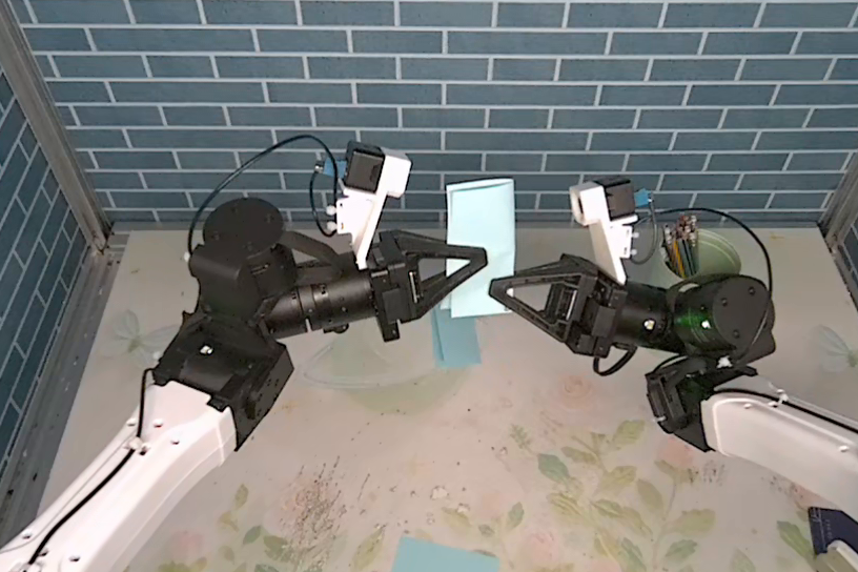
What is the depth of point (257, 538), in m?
0.910
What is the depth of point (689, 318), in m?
0.639
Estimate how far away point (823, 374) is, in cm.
107.5
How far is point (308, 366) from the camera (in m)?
1.063
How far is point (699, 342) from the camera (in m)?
0.638
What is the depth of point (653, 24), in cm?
99.7
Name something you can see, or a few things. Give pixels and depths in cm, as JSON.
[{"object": "coloured pencils in cup", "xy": [678, 240], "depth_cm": 98.1}]
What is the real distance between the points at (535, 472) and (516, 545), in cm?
9.7
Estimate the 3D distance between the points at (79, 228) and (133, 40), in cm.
35.6
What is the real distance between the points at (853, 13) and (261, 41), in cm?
76.7
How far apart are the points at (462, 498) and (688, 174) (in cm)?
61.1
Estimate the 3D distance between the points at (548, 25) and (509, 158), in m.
0.219
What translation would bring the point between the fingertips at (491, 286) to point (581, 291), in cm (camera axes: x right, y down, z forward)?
7.7, 0.5, -0.7
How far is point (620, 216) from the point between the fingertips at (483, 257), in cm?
12.2
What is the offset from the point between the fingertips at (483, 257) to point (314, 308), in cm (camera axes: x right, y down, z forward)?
-13.4, 4.2, -4.3
